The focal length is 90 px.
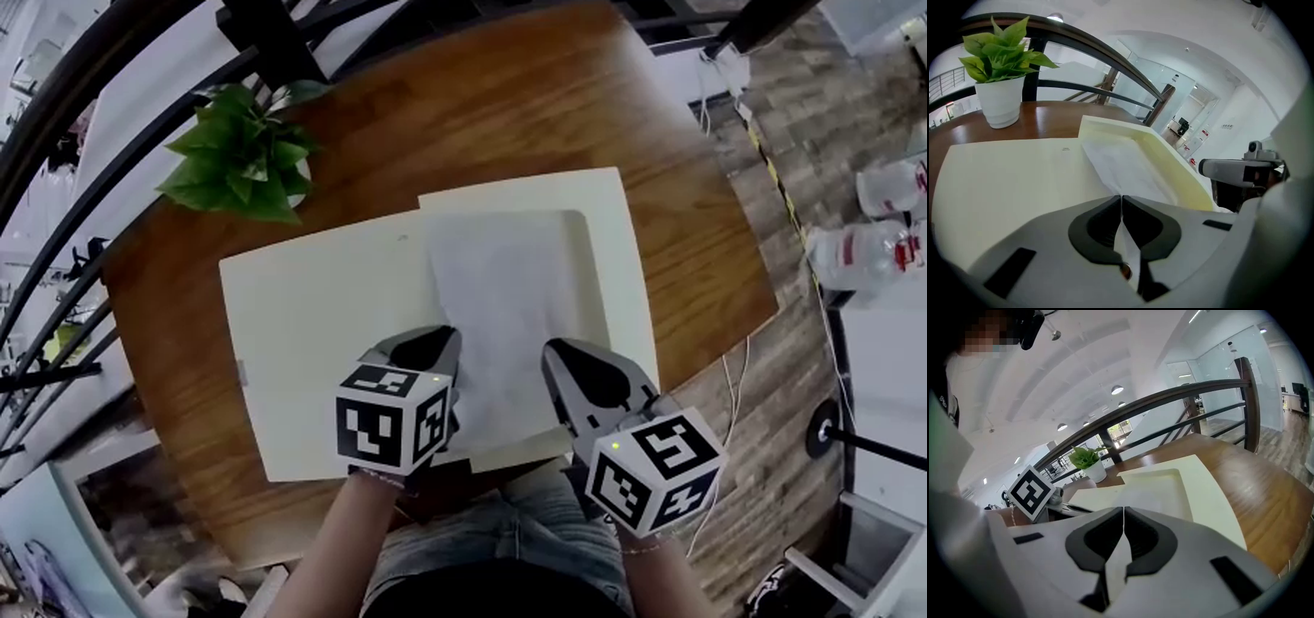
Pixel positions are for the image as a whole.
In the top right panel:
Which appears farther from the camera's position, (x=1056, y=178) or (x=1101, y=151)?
(x=1101, y=151)

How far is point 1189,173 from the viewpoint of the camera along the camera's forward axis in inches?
7.05

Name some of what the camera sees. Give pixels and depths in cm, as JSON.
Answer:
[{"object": "sheet", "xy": [1121, 166], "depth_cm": 18.3}]

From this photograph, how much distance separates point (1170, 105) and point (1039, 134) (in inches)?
141.63

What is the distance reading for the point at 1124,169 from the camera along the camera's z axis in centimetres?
18.1

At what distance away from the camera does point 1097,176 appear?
5.65 inches

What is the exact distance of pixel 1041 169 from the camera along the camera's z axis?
0.349 ft

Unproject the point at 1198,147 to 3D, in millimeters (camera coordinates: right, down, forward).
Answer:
(2130, -154, 2032)

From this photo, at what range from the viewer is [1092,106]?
1.243ft

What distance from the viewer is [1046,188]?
3.69 inches

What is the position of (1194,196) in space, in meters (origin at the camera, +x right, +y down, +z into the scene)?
(0.167, 0.101, 0.162)

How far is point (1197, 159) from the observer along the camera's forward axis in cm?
185.7

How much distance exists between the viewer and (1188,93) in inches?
89.99

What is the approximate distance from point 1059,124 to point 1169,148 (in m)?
0.290

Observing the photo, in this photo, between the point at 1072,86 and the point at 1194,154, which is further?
the point at 1194,154

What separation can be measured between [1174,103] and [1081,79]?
2.923 meters

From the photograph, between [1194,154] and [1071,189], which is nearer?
[1071,189]

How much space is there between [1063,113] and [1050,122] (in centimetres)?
6.9
